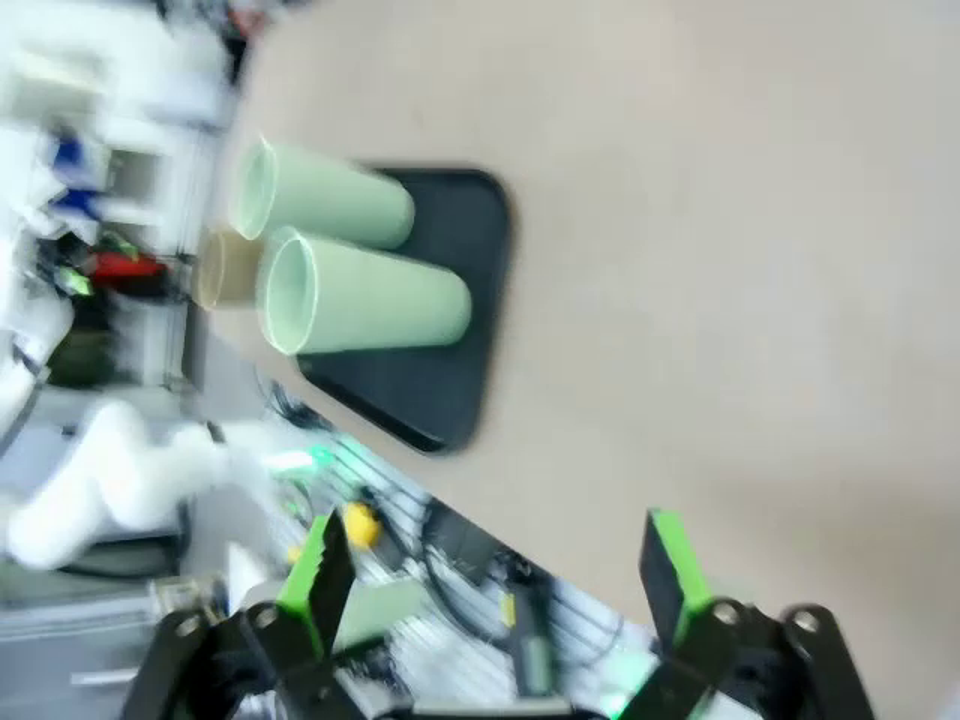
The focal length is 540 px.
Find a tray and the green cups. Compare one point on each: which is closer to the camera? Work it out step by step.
Tray: at (450, 390), depth ≈ 49.3 cm
Green cups: at (368, 294), depth ≈ 38.7 cm
Depths: 38.7 < 49.3
Closer to the camera: green cups
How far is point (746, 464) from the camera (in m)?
0.310
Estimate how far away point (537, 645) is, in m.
0.574
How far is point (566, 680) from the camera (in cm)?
58.4
